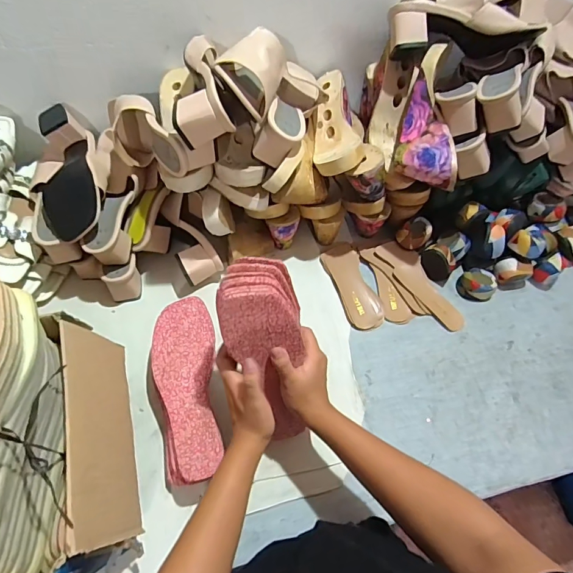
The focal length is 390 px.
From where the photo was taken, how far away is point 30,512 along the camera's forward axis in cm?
35.8

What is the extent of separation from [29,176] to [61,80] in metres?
0.166

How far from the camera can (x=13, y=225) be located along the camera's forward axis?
1.969 ft

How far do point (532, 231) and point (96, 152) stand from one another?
2.524 ft

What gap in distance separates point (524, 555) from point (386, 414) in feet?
0.961

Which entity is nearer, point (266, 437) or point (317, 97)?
point (266, 437)

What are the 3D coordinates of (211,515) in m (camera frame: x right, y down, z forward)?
(-0.073, 0.220, 0.380)

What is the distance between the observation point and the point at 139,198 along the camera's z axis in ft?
2.113

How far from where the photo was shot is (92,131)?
680 millimetres

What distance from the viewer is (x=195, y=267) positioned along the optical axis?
25.34 inches

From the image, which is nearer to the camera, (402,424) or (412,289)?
(402,424)

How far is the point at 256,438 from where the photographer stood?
0.426 metres

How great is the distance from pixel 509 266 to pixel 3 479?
755mm

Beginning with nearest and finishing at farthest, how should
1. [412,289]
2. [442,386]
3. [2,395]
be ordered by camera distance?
[2,395]
[442,386]
[412,289]

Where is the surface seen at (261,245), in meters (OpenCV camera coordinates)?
(-0.044, -0.073, 0.703)

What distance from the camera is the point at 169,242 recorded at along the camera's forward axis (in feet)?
2.264

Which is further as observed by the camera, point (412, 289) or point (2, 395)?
point (412, 289)

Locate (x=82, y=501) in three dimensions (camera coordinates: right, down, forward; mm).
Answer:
(-191, 201, 369)

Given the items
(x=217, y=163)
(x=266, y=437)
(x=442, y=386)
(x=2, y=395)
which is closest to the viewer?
(x=2, y=395)

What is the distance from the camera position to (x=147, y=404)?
0.579 meters

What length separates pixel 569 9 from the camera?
0.639 meters

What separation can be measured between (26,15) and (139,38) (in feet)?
0.474

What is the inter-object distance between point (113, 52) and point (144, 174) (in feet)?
0.583
